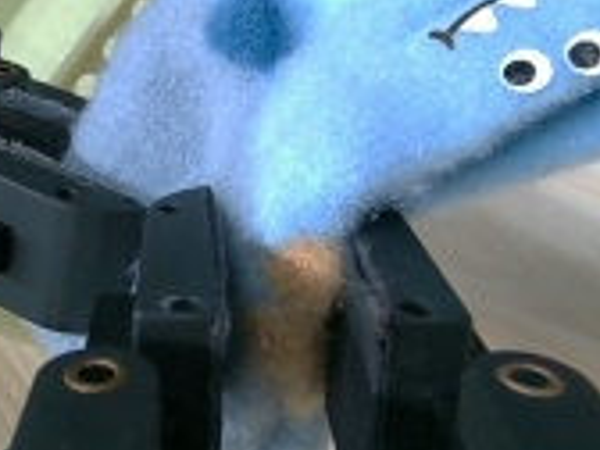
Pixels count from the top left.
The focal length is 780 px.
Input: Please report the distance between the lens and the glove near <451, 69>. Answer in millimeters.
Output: 89
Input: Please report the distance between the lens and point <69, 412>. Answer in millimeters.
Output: 59
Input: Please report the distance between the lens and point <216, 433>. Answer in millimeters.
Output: 73
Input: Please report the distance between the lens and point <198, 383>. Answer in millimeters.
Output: 71
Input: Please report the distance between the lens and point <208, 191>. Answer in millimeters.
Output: 99
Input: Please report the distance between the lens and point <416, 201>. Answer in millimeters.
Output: 97
